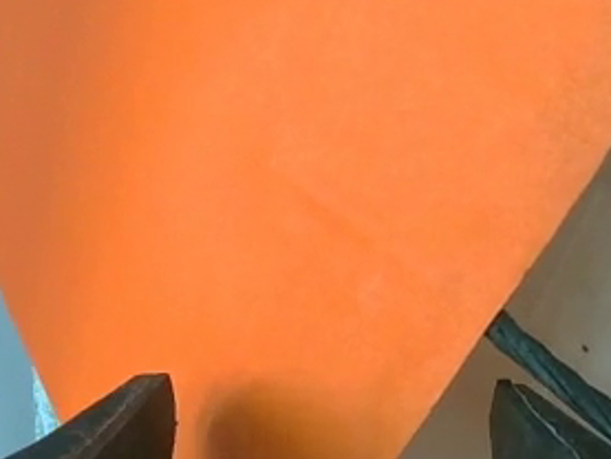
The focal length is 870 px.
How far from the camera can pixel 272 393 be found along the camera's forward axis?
0.494ft

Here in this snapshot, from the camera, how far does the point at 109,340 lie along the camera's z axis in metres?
0.19

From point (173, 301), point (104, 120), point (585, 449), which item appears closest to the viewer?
point (585, 449)

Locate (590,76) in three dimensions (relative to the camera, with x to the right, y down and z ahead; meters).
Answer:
(0.038, -0.021, 0.116)

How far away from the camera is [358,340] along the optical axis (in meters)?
0.14

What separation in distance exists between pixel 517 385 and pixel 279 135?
61mm

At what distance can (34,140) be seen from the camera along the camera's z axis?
237 millimetres

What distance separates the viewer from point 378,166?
0.462ft

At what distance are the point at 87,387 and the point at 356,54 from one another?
10.1 centimetres

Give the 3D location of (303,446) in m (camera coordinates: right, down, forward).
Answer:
(0.000, 0.037, 0.144)

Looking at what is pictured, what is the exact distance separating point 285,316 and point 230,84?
4.9 cm

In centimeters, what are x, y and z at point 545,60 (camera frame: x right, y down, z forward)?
(3.4, -2.4, 12.2)

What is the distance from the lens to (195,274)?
6.81 inches

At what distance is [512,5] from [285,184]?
2.00 inches

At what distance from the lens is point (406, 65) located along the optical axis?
0.458 ft

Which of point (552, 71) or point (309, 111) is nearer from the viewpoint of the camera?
point (552, 71)

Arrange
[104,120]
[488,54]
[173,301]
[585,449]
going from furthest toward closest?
[104,120] > [173,301] > [488,54] > [585,449]

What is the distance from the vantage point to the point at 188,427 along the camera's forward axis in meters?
0.17

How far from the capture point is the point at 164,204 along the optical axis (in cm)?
18.5

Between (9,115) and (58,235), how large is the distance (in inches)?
2.02

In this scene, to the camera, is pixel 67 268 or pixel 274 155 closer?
pixel 274 155

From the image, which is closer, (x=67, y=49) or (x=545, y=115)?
(x=545, y=115)

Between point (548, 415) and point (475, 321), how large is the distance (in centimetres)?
1.7
